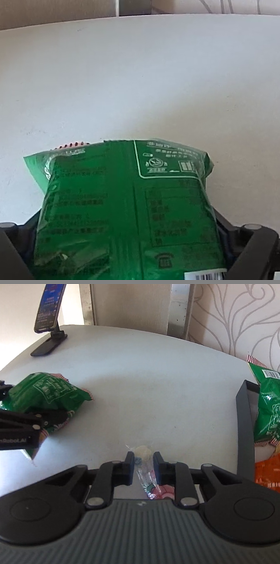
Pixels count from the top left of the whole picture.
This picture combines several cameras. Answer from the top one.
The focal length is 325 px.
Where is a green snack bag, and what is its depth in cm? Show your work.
Location: (126, 210)
Edge pixels: (36, 230), (215, 213)
Apparent size = √((215 − 36)² + (230 − 213)²) = 180 px
Real size ≈ 6.2 cm
Distance = focal length × real size / apparent size = 325 × 6.2 / 180 = 11.2 cm
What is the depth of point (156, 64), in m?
0.322
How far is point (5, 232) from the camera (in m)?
0.095
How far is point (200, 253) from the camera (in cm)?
9.5
